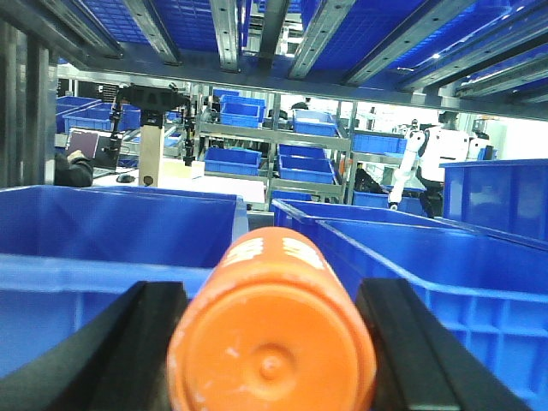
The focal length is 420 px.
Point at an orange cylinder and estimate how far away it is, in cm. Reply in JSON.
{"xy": [271, 337], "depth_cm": 8.5}
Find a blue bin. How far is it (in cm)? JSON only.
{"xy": [505, 303], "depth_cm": 32.0}
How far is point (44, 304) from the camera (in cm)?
27.1
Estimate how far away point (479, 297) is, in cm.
31.8
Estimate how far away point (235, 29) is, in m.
0.814
